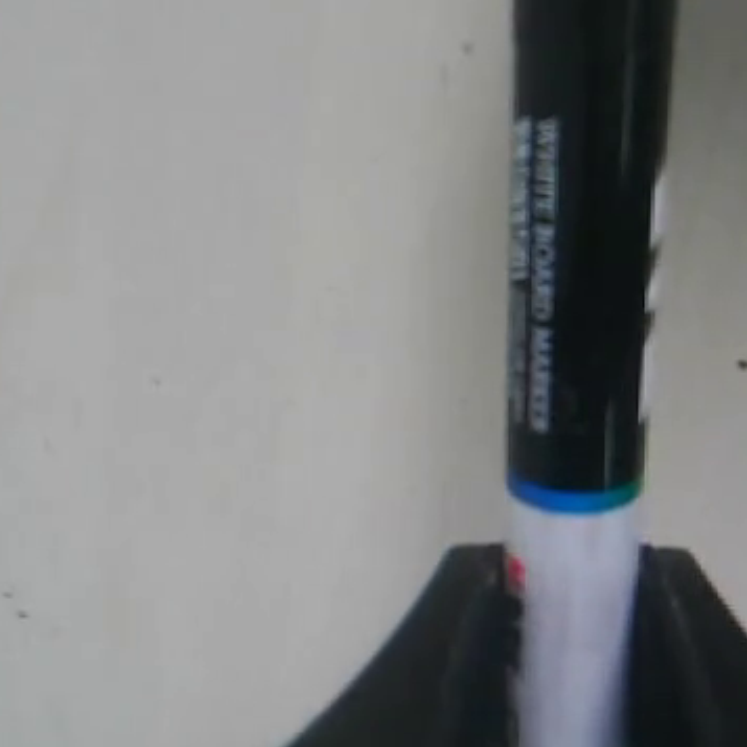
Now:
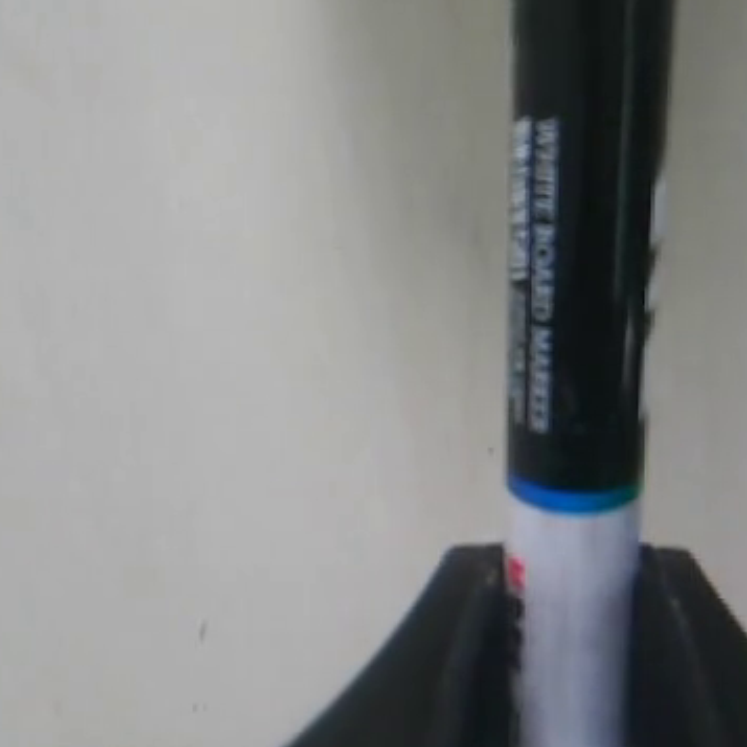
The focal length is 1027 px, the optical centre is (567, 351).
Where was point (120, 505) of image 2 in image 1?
out of view
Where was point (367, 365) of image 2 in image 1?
out of view
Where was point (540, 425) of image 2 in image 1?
moved
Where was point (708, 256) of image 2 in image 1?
out of view
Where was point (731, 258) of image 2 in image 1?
out of view
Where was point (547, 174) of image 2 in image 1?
moved
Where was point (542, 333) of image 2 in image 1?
moved
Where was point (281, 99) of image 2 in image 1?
out of view
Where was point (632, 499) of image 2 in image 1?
moved
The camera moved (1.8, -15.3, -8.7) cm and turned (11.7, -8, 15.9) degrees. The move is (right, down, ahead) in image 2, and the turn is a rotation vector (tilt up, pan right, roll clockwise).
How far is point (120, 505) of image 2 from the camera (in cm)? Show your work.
In image 1: out of view, so can't triangulate
Estimated depth ≈ 18.6 cm
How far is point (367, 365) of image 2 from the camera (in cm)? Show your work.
In image 1: out of view, so can't triangulate
Estimated depth ≈ 17.5 cm
